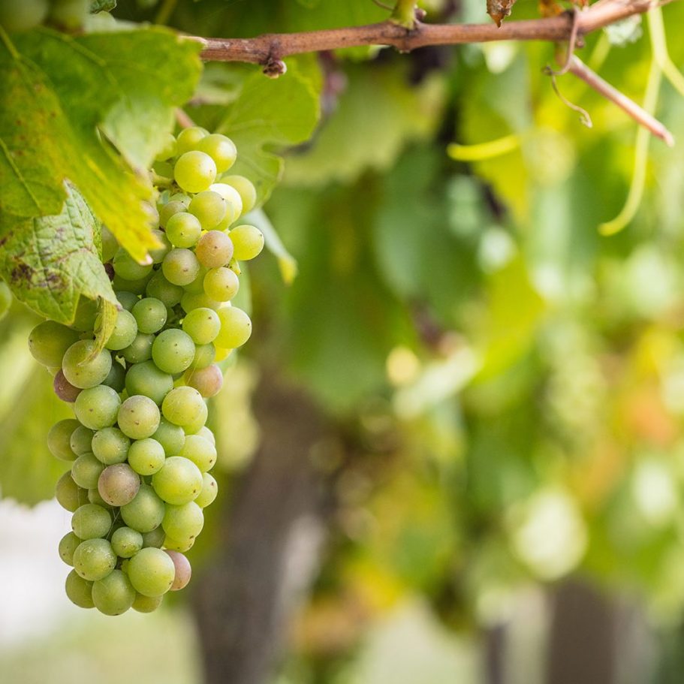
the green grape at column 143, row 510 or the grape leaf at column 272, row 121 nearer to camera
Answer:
the green grape
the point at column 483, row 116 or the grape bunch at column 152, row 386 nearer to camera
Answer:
the grape bunch at column 152, row 386
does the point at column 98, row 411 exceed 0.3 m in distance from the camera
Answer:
yes
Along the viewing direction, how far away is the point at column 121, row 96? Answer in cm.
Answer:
40.0 cm
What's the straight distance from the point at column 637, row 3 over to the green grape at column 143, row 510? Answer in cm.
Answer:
26.5 cm
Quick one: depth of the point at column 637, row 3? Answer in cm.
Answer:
49.7 cm
